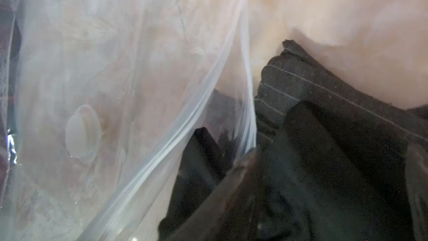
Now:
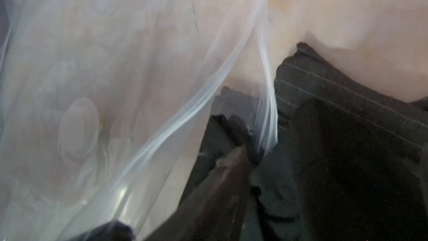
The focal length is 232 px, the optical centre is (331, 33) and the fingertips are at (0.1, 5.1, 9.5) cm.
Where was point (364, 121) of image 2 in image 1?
[359, 134]
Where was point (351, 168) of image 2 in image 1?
[350, 183]
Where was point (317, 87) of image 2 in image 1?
[304, 92]
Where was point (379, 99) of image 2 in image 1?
[375, 107]
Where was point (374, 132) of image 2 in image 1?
[371, 147]
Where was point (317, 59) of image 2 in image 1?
[306, 59]
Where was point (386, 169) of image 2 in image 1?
[384, 192]
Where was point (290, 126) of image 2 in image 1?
[278, 136]
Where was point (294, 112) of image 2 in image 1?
[282, 119]
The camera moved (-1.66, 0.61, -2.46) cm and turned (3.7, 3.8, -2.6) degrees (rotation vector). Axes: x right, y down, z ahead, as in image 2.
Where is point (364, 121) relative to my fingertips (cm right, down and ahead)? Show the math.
In image 1: (359, 134)
Lens distortion: small
Corrected for the turn = (359, 134) rotated by (-3.7, -3.8, 2.6) degrees = (339, 153)
Shift in y = 153 − 121 = 32 px
Pixels from centre = 153 − 33 = 120 px
Depth = (focal length × move down − pixels from centre × move ahead) ÷ shift = (232 × 0.61 − 120 × (-2.46)) ÷ 32 = (141.52 − (-295.2)) ÷ 32 = 436.72 ÷ 32 = 13.6 cm
Right of the camera ≈ 2.0 cm
Down from the camera ≈ 4.8 cm
From the fingertips = (right, down, depth) − fingertips = (2.0, 4.8, 13.6) − (0.1, 5.1, 9.5) = (1.9, -0.3, 4.1) cm
Would the fingertips close on that exact spot? no
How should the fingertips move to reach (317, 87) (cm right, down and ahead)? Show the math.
In image 1: (304, 92)
Lens distortion: small
Corrected for the turn = (304, 92) rotated by (-3.7, -3.8, 2.6) degrees = (285, 107)
Shift in x = 285 − 317 = -32 px
Pixels from centre = 285 − 331 = -46 px
Depth = (focal length × move right − pixels from centre × move ahead) ÷ shift = (232 × (-1.66) − (-46) × (-2.46)) ÷ (-32) = (-385.12 − 113.16) ÷ (-32) = -498.28 ÷ (-32) = 15.6 cm
Right of the camera ≈ -0.9 cm
Down from the camera ≈ 3.4 cm
From the fingertips = (right, down, depth) − fingertips = (-0.9, 3.4, 15.6) − (0.1, 5.1, 9.5) = (-1.0, -1.7, 6.1) cm
Would the fingertips close on that exact spot? no
